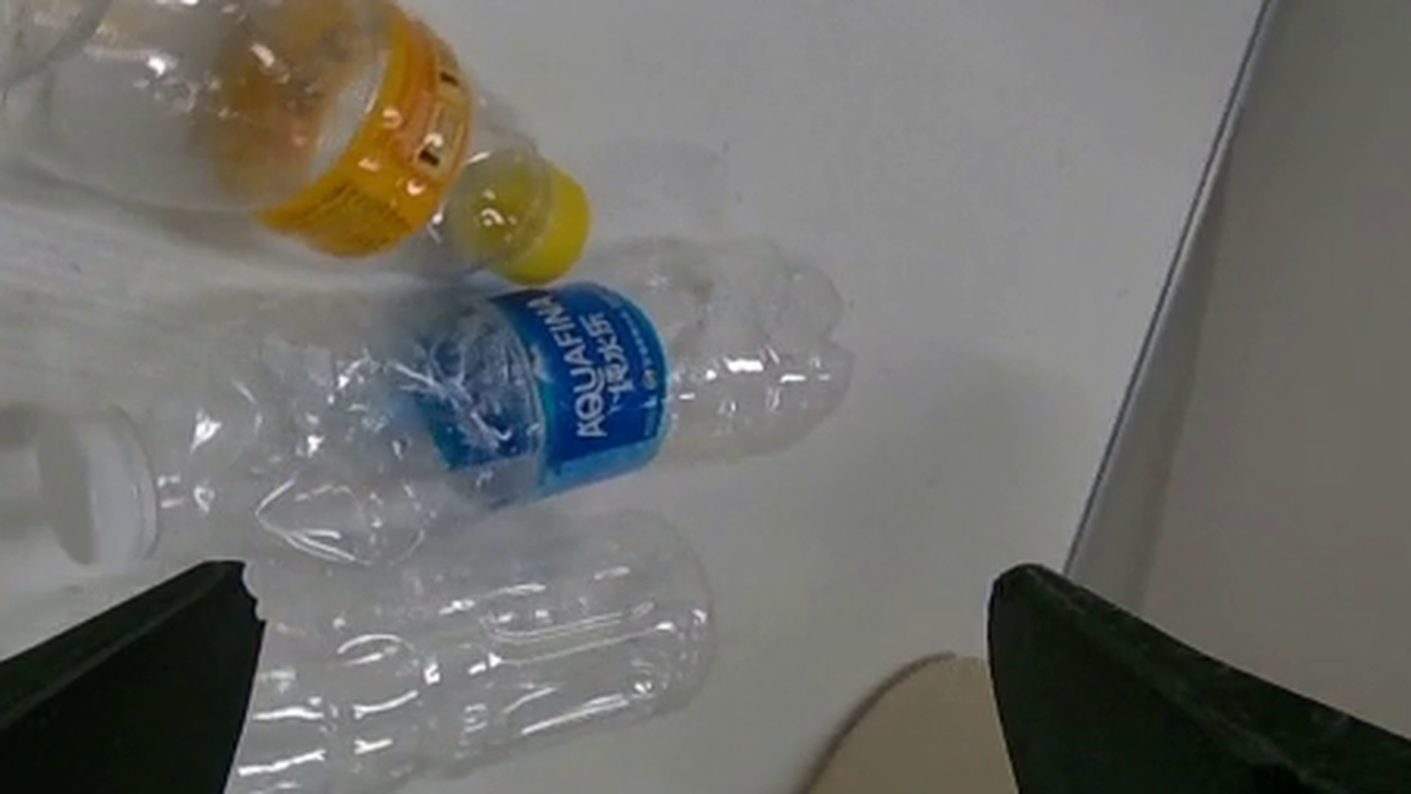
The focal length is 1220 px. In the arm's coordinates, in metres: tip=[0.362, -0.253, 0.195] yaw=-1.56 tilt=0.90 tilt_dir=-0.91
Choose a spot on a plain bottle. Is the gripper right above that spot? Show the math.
Plain bottle: pixel (537, 630)
Spot straight below the gripper: (60, 306)
Offset right in the image: about 0.129 m
Offset up in the image: about -0.138 m
Image right, in the arm's axes = (cos(yaw), sin(yaw)) = (cos(-1.56), sin(-1.56)) = (0.011, -1.000)
Image up, in the arm's axes = (-sin(yaw), cos(yaw)) = (1.000, 0.011)
Move = offset right * image right + offset up * image up = 0.129 * (0.011, -1.000) + (-0.138) * (1.000, 0.011) = (-0.137, -0.131) m
Goal = tip + move = (0.362, -0.253) + (-0.137, -0.131) = (0.225, -0.384) m
Length of the move = sqrt((-0.137)^2 + (-0.131)^2) = 0.190 m
Lined up (within 0.02 m)? 0.190 >= 0.02, so no
